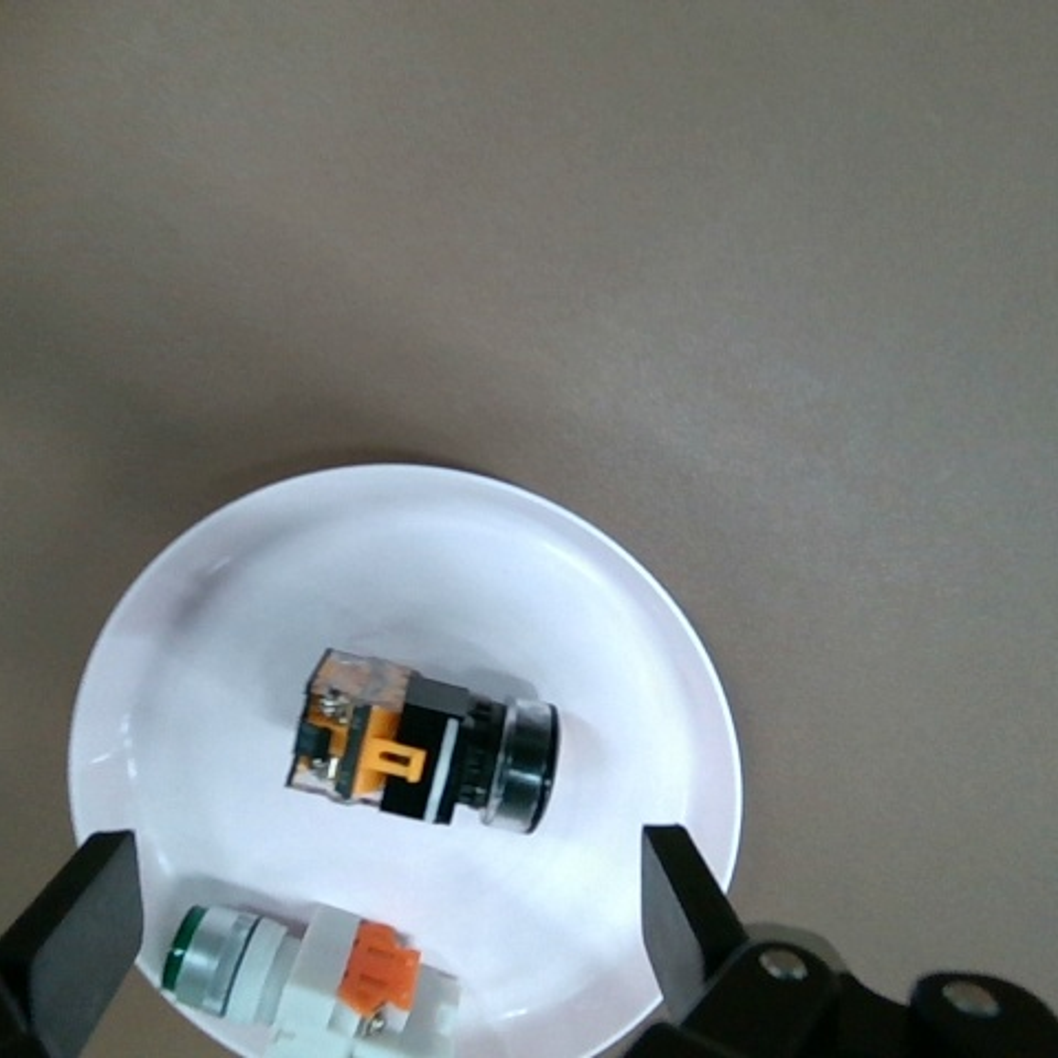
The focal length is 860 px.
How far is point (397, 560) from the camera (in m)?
0.236
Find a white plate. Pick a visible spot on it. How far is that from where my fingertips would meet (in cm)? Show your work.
Where the fingertips would meet: at (389, 843), depth ≈ 16.4 cm
White plate: at (452, 574), depth ≈ 23.5 cm
Ahead = object depth − fingertip depth = 23.5 − 16.4 = 7.1 cm
Right of the fingertips ≈ 1.3 cm
Down from the fingertips ≈ -4.8 cm
Distance = √(ahead² + right² + down²) = √(7.1² + 1.3² + (-4.8)²) = 8.7 cm
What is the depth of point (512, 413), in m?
0.234
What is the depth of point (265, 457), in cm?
24.1
